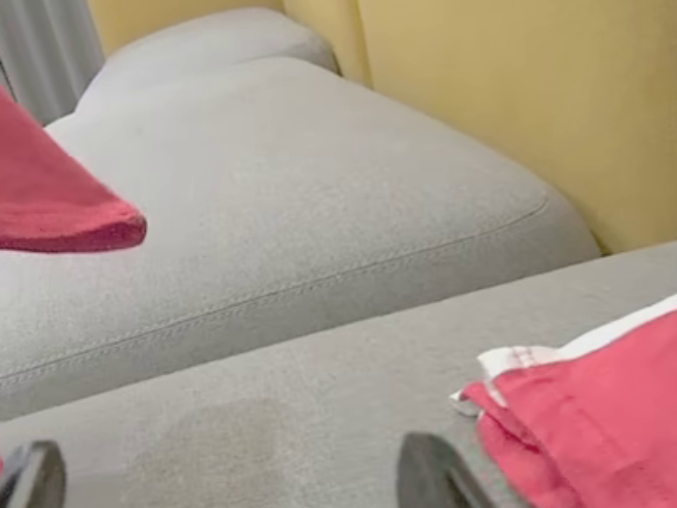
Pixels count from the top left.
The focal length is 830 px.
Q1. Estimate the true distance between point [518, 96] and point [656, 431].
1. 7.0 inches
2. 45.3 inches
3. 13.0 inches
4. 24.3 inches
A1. 4

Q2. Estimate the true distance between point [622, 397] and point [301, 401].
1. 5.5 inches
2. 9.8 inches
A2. 1

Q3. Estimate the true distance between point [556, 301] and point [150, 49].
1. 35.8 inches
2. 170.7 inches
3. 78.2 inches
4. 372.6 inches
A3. 3

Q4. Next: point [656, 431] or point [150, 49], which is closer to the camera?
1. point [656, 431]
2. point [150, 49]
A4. 1

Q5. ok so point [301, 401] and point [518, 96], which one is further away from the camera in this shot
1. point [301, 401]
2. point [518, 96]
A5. 2

